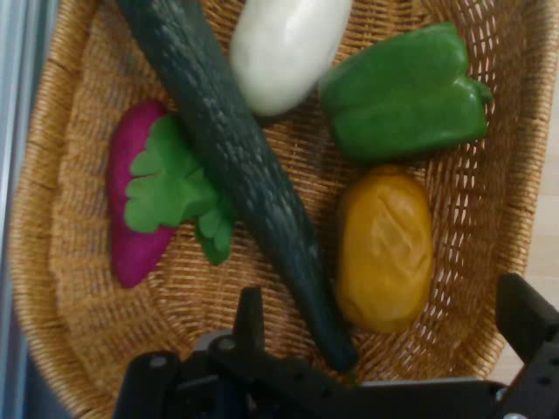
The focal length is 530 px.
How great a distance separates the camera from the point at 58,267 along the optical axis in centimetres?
30.8

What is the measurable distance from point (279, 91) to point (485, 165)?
4.81 inches

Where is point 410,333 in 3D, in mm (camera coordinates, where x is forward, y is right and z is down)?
(305, 75, 72)

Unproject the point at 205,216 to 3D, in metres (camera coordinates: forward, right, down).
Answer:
(0.328, -0.046, 0.005)

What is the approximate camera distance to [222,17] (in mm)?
338

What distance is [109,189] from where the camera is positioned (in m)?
0.309

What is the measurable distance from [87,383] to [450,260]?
210 millimetres

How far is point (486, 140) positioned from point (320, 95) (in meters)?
0.096

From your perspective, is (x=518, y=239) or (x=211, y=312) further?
(x=211, y=312)

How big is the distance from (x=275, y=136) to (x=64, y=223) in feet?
0.452

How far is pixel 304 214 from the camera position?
0.302 meters

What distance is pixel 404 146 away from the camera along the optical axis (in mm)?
277

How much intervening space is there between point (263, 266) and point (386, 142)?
11.5 centimetres

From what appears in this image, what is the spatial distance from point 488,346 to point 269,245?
0.123 m

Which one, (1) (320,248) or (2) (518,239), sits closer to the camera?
(2) (518,239)

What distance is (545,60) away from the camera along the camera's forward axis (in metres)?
0.255

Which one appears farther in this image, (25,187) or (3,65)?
(3,65)

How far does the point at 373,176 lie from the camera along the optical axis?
0.291 meters

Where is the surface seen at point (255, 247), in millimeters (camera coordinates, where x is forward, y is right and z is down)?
(340, -16, 25)

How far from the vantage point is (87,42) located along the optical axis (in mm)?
306

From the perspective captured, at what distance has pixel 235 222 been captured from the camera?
1.098 ft
